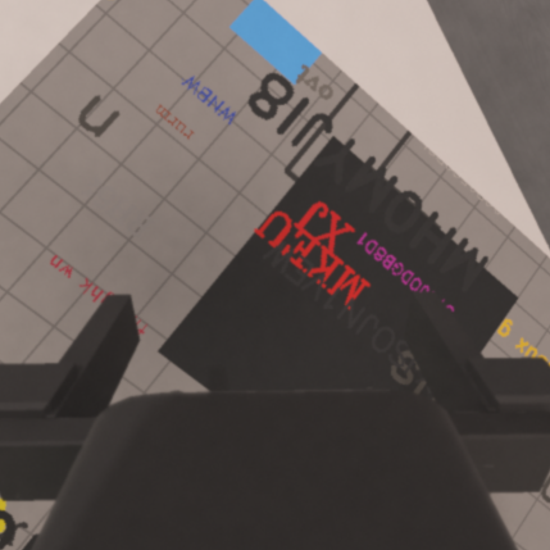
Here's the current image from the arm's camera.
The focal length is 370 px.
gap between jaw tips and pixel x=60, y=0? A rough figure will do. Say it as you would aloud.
Twenty-one centimetres
